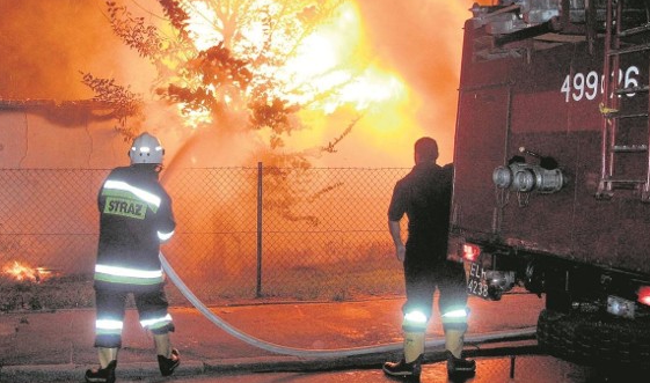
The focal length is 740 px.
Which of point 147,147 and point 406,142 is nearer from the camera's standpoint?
point 147,147

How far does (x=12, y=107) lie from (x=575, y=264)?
8.62 meters

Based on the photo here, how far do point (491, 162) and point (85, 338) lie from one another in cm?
374

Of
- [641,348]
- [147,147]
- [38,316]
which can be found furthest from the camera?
[38,316]

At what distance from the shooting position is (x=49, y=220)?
10863mm

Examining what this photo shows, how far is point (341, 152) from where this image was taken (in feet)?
39.8

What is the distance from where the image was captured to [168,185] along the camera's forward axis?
11180 millimetres

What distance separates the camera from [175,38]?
1150 cm

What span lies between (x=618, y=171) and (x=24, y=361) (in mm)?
4471

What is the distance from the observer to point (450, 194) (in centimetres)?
580

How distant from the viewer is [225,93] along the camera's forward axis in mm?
10938

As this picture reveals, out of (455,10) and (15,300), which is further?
(455,10)

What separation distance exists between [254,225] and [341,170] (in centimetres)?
165

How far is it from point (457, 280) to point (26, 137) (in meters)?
7.34

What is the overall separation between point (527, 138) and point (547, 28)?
867 millimetres

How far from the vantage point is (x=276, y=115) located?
428 inches

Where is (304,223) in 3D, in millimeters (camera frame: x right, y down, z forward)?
(-320, 497, 11397)

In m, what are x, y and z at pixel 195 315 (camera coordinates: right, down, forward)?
(-1.29, 1.23, 7.39)

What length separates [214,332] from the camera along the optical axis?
673cm

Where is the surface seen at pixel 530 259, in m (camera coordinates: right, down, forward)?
(1.40, 0.47, 5.11)

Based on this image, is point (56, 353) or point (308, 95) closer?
point (56, 353)

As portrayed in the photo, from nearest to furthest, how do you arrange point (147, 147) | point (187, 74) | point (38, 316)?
point (147, 147) < point (38, 316) < point (187, 74)

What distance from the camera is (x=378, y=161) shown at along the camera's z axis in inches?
485
